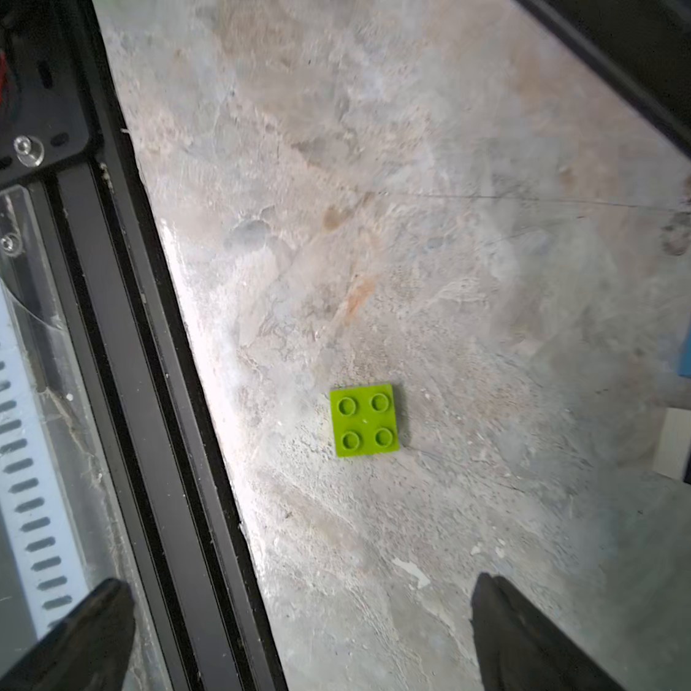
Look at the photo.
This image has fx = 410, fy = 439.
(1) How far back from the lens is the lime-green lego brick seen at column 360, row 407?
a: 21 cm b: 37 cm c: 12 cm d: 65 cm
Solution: a
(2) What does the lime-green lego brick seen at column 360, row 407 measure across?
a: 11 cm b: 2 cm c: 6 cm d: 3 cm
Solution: d
